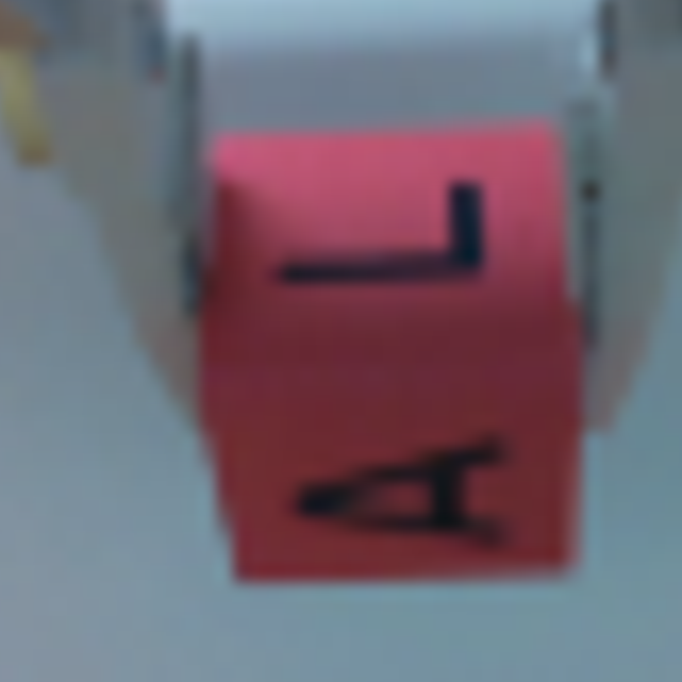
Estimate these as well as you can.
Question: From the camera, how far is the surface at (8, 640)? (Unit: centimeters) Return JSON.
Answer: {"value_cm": 24.4}

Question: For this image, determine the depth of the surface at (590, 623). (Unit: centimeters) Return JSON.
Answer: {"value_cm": 24.6}

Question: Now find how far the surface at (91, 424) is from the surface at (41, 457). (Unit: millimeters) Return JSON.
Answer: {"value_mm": 8}

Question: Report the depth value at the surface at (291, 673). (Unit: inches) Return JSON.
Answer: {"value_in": 9.8}

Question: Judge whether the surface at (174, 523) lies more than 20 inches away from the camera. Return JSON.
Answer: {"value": false}

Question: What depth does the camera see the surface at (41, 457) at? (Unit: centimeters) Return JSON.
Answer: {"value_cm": 23.2}

